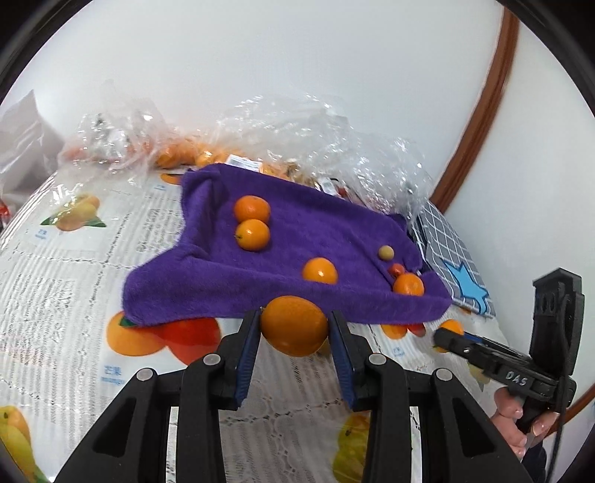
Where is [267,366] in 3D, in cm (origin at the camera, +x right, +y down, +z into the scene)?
(-1.8, 7.6, 14.7)

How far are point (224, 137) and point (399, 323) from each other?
0.383 metres

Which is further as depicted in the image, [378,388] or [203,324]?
[203,324]

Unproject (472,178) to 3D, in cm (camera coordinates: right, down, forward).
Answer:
(58.7, -25.8, 55.1)

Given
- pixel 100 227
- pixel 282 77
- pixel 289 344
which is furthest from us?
pixel 282 77

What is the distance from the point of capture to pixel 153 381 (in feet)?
0.200

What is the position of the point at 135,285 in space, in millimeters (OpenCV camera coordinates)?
(-106, 19, 126)

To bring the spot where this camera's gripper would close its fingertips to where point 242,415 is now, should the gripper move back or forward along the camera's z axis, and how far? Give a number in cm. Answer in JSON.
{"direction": "back", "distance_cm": 1.8}

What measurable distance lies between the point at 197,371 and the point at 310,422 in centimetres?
9.9

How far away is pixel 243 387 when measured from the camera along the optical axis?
0.237 feet

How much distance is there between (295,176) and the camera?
0.389m

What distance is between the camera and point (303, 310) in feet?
0.373

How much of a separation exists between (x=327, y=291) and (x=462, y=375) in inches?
8.89

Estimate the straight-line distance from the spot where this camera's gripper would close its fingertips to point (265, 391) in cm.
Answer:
5.6

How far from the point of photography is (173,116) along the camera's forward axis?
334 mm

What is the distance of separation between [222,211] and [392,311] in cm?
22.2

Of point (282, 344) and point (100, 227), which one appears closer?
point (282, 344)

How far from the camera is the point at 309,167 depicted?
0.399m

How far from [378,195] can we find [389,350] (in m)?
0.332

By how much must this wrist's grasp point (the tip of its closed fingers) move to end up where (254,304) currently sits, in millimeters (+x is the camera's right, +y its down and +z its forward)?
(-29, 0, 36)

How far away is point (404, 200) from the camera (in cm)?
42.6

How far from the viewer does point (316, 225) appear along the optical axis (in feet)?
1.074

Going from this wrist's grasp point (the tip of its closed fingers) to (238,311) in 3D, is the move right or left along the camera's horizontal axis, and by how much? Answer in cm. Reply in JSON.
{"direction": "left", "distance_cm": 4.1}

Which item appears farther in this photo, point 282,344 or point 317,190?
point 317,190

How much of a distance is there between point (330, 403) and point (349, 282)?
14.3 cm

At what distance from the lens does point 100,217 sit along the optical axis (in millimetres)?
174

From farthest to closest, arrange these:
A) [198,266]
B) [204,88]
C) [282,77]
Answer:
[282,77], [204,88], [198,266]
